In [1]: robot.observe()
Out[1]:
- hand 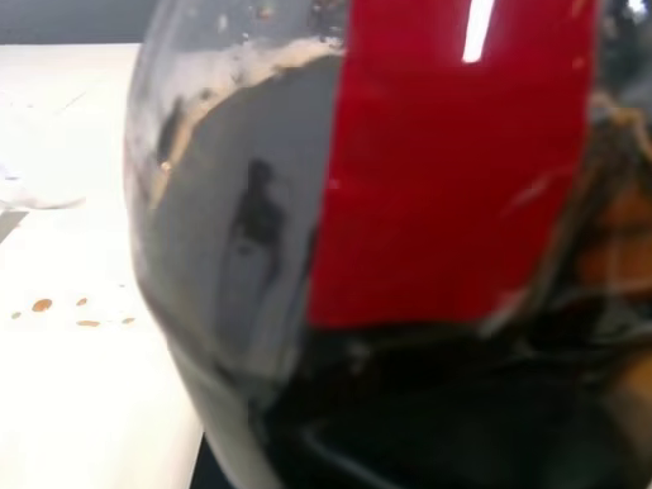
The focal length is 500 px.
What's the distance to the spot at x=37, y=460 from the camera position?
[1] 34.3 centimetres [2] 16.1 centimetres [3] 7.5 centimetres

[2]

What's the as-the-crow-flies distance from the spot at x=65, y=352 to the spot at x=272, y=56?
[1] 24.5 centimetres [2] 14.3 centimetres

[2]

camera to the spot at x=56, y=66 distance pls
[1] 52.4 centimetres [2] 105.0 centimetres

[1]

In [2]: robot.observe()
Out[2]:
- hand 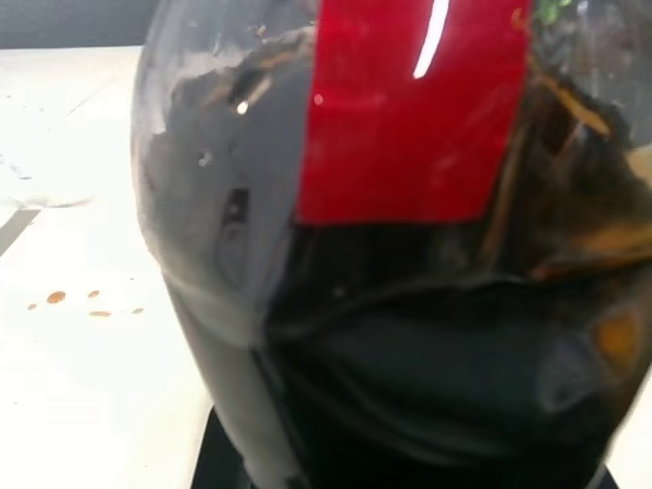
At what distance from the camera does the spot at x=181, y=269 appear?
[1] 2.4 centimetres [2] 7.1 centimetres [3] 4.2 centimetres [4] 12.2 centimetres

[4]

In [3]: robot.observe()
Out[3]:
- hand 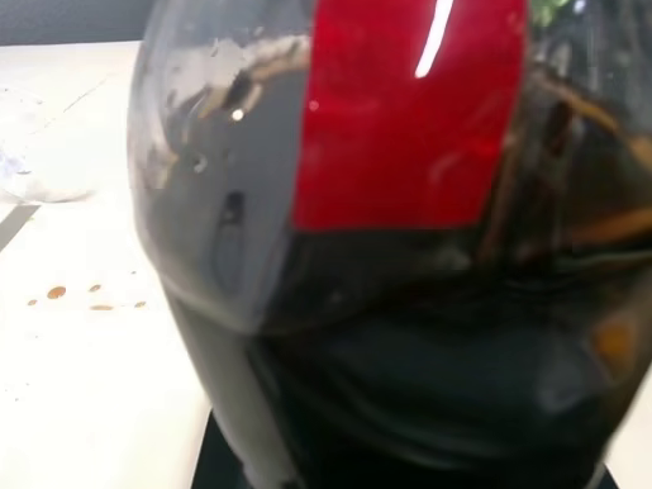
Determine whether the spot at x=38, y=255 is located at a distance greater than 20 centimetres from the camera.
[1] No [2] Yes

[2]

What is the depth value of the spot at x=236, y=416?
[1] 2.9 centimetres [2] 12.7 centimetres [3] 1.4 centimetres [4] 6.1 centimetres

[2]

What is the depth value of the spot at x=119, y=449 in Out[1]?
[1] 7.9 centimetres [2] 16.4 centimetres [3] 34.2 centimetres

[2]

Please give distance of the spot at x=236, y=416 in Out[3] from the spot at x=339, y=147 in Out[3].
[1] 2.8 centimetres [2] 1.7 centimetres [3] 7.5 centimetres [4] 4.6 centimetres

[3]

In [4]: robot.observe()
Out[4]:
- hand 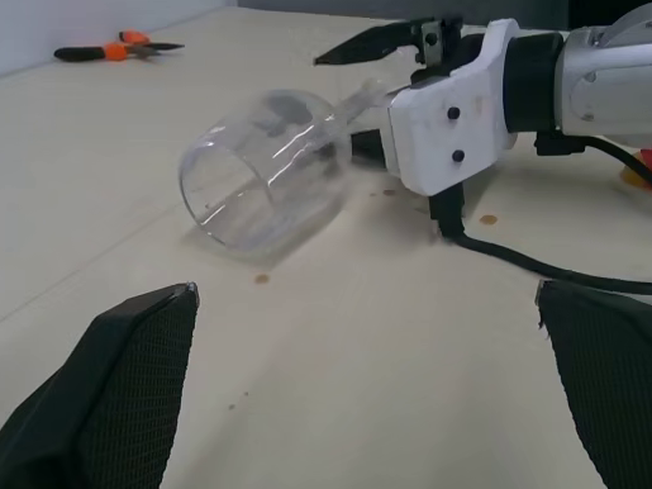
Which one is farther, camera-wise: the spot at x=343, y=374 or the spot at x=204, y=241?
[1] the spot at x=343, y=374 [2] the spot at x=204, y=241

[2]

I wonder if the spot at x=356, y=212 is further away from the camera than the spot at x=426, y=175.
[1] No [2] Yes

[2]

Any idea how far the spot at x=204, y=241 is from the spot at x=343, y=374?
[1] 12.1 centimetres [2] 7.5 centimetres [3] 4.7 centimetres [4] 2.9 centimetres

[1]

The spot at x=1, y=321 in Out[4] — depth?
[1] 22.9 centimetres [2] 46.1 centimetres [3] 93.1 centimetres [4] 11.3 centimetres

[1]

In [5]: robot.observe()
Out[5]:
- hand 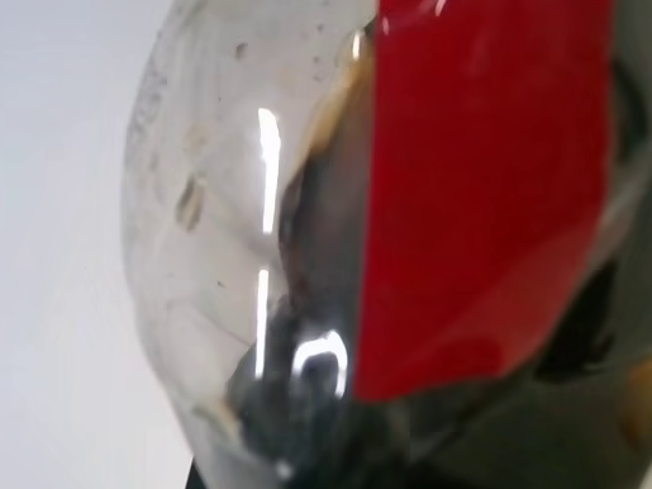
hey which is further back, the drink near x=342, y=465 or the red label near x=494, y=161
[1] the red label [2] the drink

[1]

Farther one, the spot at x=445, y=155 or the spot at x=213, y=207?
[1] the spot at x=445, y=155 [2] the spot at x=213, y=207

[2]

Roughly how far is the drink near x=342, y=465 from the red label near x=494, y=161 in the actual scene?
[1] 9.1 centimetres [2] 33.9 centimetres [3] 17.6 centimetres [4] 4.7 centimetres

[1]

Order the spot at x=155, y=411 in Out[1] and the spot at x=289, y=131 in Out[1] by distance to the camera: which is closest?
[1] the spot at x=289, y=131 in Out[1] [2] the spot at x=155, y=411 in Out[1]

[1]

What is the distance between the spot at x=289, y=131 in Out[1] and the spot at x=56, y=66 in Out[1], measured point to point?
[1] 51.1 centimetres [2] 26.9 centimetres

[1]

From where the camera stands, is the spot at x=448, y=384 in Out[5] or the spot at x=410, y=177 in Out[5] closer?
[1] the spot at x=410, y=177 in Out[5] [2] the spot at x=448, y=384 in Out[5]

[2]

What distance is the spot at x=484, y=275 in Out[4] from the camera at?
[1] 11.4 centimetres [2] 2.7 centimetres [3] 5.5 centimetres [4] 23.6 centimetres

[4]

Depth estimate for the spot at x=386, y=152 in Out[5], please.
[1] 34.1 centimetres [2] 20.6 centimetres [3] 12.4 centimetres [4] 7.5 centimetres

[3]

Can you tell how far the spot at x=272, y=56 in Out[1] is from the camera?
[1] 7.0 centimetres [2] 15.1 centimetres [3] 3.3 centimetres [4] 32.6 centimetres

[2]

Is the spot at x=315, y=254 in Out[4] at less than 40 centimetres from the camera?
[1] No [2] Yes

[2]

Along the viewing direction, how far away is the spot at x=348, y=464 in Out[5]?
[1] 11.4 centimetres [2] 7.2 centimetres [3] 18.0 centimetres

[2]

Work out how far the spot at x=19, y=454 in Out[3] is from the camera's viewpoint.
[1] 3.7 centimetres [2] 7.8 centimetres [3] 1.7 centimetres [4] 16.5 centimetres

[4]

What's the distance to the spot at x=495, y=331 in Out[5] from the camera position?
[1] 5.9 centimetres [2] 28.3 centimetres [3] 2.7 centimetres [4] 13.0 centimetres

[4]

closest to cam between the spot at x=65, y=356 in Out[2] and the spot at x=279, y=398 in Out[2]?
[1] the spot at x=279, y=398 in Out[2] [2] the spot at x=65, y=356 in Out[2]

[1]

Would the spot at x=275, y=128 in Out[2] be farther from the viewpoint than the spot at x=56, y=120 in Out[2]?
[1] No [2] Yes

[1]

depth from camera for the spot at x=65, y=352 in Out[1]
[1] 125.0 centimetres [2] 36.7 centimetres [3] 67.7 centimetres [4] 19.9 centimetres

[4]

